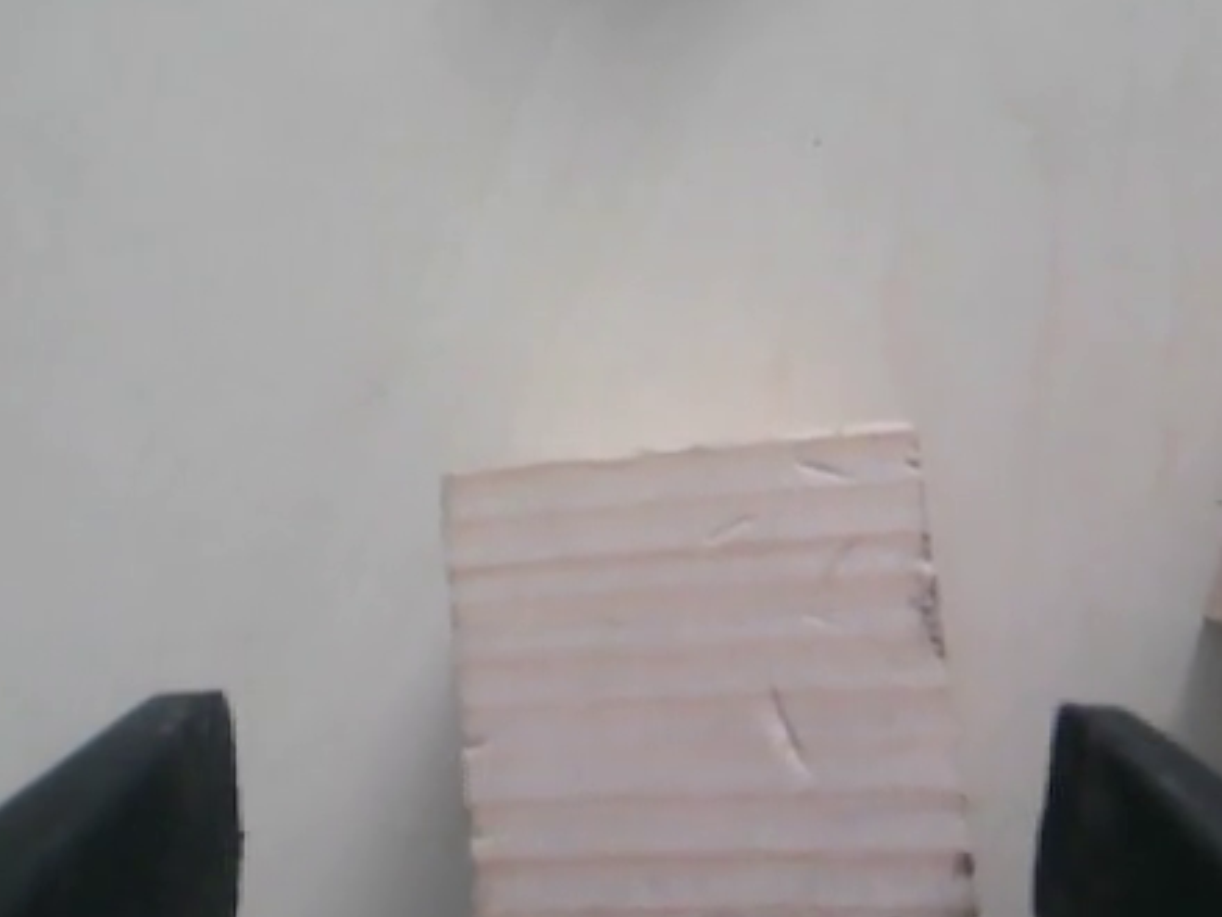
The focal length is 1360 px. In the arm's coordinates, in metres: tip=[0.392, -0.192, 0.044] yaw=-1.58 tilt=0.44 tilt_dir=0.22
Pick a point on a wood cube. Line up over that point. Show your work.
Wood cube: pixel (695, 634)
Spot straight below the gripper: (672, 770)
Gap right in the picture: about 0.002 m
Gap up in the picture: about 0.013 m
Picture right, in the arm's axes = (cos(yaw), sin(yaw)) = (cos(-1.58), sin(-1.58)) = (-0.009, -1.000)
Picture up, in the arm's axes = (-sin(yaw), cos(yaw)) = (1.000, -0.009)
Move = gap right * picture right + gap up * picture up = 0.002 * (-0.009, -1.000) + 0.013 * (1.000, -0.009) = (0.013, -0.002) m
Goal = tip + move = (0.392, -0.192) + (0.013, -0.002) = (0.405, -0.194) m
Length of the move = sqrt(0.013^2 + (-0.002)^2) = 0.013 m
Lined up before moving (within 0.02 m)? 0.013 < 0.02, so yes
